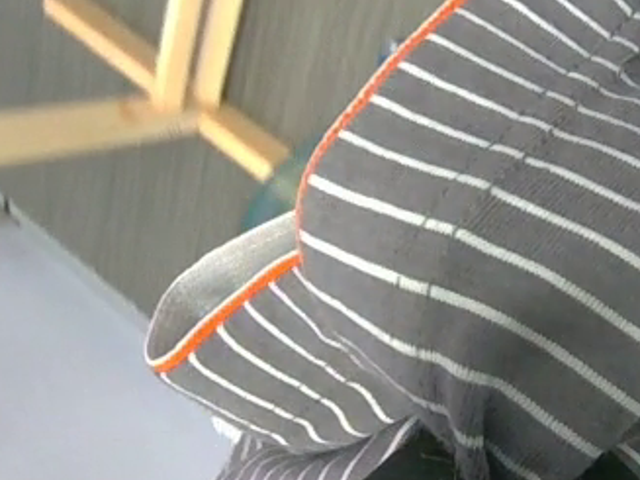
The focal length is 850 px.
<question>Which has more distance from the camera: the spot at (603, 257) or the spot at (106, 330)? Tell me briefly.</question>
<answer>Probably the spot at (106, 330).</answer>
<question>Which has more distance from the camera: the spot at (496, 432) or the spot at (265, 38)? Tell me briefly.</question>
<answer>Probably the spot at (265, 38).</answer>
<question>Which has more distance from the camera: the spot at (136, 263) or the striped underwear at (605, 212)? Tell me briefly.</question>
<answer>Probably the spot at (136, 263).</answer>
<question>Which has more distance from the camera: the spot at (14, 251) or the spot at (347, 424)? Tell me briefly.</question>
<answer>Probably the spot at (14, 251).</answer>
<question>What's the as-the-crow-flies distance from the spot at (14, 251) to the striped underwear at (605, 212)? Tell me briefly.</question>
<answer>roughly 73.3 cm</answer>
